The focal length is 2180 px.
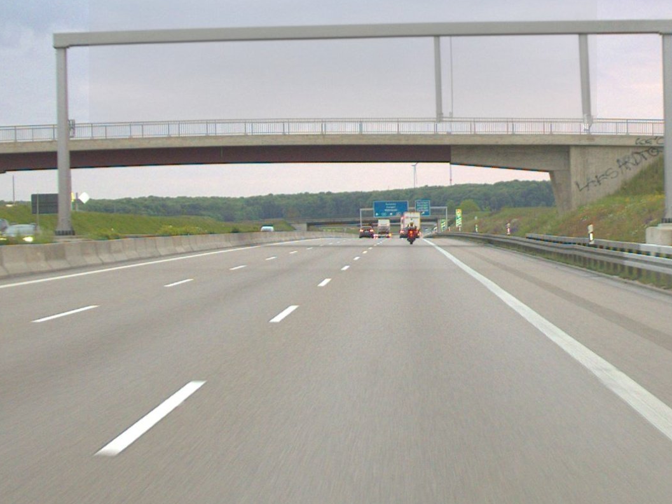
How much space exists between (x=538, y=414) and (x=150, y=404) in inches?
127

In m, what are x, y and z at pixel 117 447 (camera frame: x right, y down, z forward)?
(-1.45, 1.29, 14.59)

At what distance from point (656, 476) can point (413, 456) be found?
73.9 inches

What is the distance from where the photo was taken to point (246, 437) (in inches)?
600

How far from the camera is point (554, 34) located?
7274 centimetres

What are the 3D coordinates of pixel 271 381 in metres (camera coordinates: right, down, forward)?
(-0.60, 1.19, 20.38)

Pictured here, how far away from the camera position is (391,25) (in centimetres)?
7330

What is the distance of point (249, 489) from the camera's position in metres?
12.4

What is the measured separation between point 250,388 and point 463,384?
1.94 meters

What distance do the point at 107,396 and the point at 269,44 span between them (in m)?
55.3

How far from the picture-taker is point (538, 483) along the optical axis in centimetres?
1265

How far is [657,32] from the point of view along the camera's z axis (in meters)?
72.9

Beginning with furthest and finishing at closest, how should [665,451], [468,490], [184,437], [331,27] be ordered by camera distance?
[331,27], [184,437], [665,451], [468,490]

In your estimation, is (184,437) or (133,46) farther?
(133,46)

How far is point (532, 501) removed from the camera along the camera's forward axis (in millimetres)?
11777

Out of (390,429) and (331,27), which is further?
(331,27)

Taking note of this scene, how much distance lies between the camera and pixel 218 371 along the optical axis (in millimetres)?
21489

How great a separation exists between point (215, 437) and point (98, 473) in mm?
2264

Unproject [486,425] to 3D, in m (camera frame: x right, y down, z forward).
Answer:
(1.10, 1.27, 15.99)

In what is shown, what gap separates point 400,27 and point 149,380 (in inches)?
2111

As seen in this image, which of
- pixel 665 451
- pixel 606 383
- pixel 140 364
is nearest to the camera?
pixel 665 451

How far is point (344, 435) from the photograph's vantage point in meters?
15.4

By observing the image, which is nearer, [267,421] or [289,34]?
[267,421]
